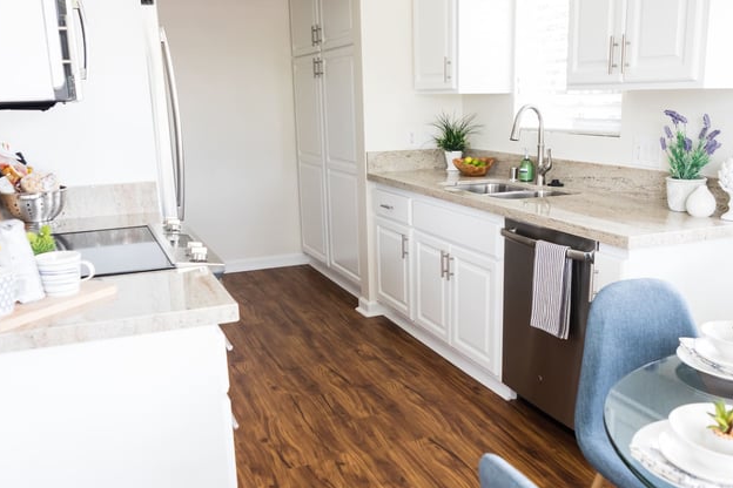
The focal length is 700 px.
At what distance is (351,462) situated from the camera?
9.10 ft

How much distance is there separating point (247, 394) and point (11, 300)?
6.27 feet

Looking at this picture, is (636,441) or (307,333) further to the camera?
(307,333)

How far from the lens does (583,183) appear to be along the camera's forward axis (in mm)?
3561

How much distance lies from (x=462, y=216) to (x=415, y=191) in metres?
0.52

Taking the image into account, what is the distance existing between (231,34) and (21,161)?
3141 millimetres

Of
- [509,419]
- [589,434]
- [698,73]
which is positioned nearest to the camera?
[589,434]

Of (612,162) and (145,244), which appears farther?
(612,162)

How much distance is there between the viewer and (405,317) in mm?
4209

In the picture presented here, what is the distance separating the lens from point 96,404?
1.73m

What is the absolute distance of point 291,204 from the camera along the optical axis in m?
6.07

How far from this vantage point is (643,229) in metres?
2.51

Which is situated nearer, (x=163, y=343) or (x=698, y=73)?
(x=163, y=343)

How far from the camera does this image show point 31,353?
1653 mm

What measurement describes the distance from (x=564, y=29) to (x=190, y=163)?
3.21m

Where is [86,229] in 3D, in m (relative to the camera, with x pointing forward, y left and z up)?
(2.90, 1.13, 0.06)

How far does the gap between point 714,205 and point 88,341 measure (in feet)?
7.64

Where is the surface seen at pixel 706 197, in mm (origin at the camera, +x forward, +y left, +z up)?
(2713, -1351, 185)

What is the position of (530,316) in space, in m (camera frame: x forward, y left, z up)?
(2.92, -0.70, -0.31)

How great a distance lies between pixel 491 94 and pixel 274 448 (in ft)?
8.34

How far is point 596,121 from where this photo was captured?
355cm

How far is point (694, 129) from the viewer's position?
2.93 metres

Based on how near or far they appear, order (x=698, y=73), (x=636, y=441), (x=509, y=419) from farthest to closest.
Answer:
(x=509, y=419)
(x=698, y=73)
(x=636, y=441)
